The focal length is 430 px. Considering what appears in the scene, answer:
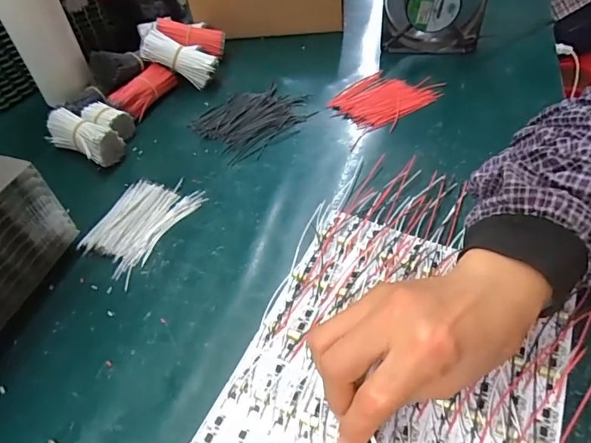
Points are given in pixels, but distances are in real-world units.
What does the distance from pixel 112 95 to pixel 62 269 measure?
0.757 ft

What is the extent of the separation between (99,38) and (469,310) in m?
0.614

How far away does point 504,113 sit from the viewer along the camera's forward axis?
46.2 cm

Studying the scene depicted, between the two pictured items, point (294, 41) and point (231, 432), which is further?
point (294, 41)

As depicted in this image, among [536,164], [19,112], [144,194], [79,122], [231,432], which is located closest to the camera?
[231,432]

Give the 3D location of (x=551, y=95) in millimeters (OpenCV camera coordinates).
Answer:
(283, -139, 470)

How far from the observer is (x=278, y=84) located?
1.759ft

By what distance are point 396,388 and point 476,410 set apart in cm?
8.6

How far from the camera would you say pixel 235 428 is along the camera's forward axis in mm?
267

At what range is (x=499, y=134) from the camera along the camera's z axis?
0.439 metres

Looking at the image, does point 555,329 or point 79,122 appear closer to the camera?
point 555,329

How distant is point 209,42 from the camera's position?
56.9 centimetres

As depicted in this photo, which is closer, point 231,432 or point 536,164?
point 231,432

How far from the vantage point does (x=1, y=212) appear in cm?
31.1

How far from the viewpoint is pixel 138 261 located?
36.8 cm

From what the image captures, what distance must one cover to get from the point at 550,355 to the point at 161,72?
1.674 ft

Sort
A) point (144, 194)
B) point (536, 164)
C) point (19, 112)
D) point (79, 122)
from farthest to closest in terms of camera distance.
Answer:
point (19, 112)
point (79, 122)
point (144, 194)
point (536, 164)

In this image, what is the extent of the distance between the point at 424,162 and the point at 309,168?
11.3 cm

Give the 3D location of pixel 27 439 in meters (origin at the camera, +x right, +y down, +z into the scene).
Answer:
(-0.172, 0.140, 0.273)

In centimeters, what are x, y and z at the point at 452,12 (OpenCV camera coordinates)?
(18.6, -24.9, 50.5)

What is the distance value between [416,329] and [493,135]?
0.311 metres

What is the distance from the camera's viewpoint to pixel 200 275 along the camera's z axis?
35.4 centimetres

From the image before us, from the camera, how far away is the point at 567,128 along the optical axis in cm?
31.6
